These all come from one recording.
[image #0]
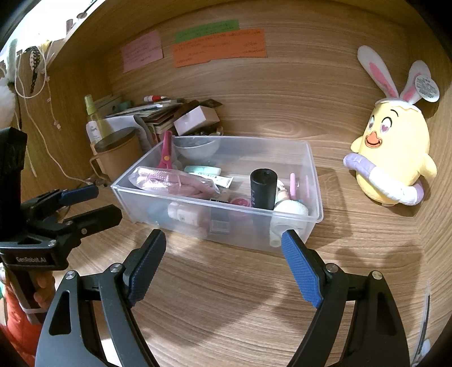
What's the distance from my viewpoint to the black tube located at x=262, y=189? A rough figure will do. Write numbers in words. Six inches.
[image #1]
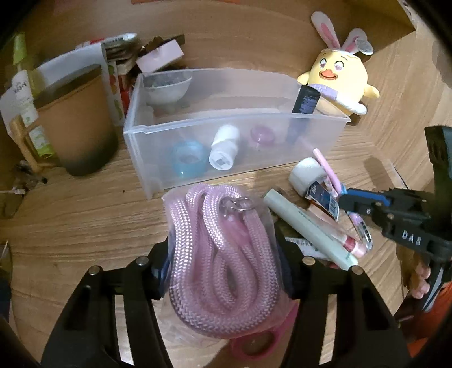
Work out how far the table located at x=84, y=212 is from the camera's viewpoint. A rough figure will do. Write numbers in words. Five inches.
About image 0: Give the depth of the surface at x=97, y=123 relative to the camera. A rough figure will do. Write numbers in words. Eleven inches.
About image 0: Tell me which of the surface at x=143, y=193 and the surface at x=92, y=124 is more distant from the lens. The surface at x=92, y=124.
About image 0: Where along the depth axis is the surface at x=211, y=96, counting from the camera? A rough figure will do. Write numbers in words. Fourteen inches.
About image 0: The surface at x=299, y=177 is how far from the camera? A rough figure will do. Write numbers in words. Eleven inches.
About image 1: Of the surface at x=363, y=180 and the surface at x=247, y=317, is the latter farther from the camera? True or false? False.
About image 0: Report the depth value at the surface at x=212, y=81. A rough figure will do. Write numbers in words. Thirteen inches.
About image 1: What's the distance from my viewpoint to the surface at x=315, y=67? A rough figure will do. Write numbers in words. Twelve inches.
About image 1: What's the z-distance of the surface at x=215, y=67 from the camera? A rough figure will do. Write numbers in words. Twelve inches.
